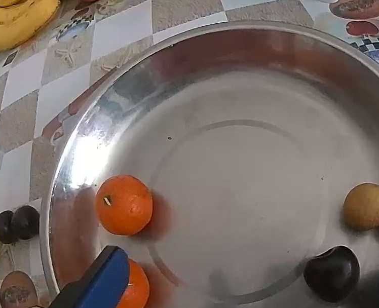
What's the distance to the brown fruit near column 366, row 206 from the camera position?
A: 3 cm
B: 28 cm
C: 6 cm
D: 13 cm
D
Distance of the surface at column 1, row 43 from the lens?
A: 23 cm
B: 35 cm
B
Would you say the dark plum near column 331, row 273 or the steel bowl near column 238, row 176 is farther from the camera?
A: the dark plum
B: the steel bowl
B
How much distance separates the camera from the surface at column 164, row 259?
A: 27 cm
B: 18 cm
B
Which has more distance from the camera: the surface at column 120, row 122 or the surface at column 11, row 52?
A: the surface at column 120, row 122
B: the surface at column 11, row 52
B
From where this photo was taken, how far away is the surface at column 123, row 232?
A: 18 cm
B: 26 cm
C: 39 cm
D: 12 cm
A
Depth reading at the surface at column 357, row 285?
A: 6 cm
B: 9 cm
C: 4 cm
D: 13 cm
D
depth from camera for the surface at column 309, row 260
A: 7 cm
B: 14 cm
B
